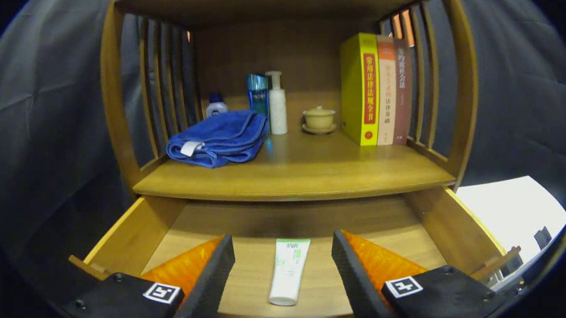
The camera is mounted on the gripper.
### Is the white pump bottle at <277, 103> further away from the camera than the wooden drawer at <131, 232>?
yes

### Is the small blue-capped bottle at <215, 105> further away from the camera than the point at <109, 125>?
yes

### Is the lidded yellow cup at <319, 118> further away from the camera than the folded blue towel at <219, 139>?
yes

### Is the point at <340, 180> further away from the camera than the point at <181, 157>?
no

